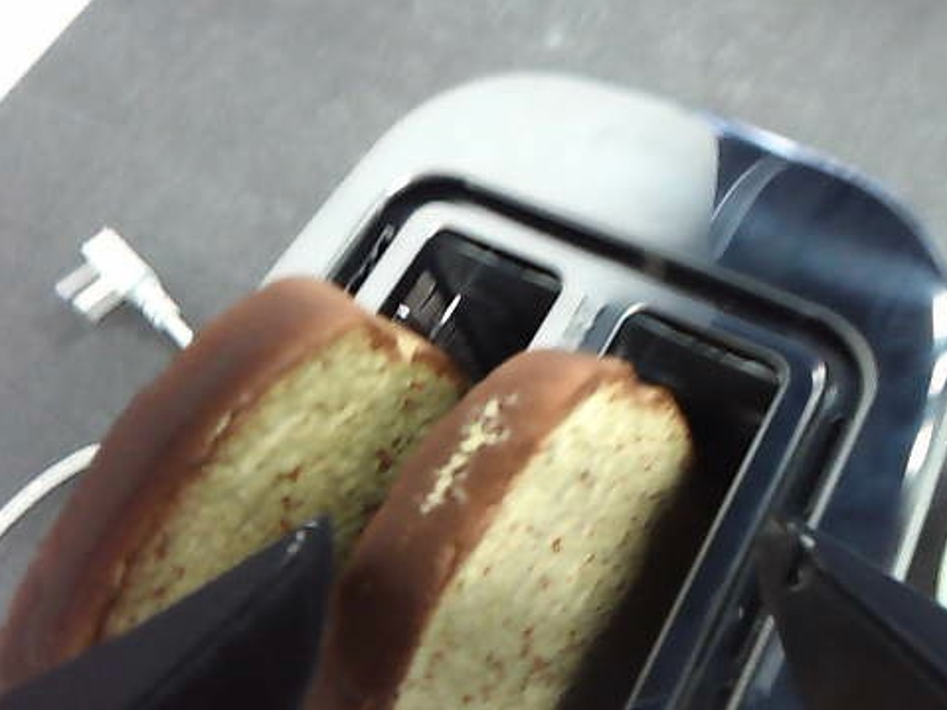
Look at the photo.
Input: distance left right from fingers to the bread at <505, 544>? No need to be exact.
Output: Left by 7mm.
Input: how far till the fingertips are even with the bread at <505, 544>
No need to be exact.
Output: Roughly 11mm.
